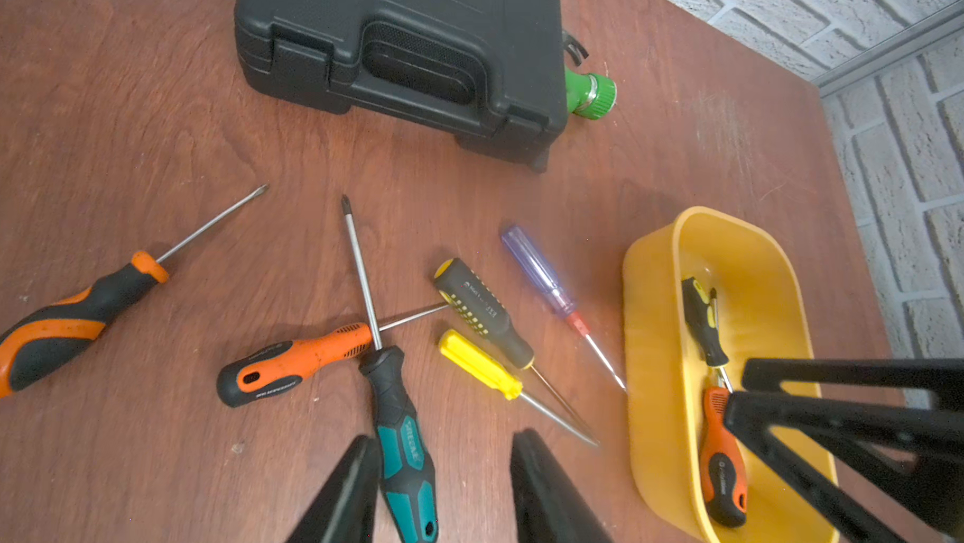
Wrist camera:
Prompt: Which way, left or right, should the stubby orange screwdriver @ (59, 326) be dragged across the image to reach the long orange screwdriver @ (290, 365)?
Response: Right

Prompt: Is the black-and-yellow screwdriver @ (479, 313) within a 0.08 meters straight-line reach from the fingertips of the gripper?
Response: No

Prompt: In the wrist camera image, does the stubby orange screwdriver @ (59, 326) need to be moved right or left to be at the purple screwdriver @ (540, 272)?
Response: Right

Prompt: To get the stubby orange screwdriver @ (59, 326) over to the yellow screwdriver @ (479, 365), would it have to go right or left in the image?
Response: Right

